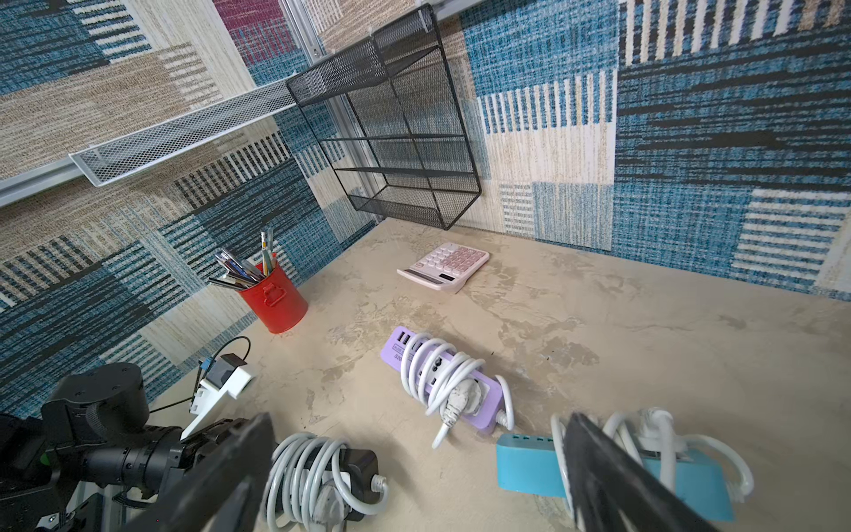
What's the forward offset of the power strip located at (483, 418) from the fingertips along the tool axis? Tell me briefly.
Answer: Estimated 15.3 centimetres.
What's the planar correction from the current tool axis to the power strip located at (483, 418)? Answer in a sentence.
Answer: Move the gripper 6.4 centimetres to the right and 19.0 centimetres down.
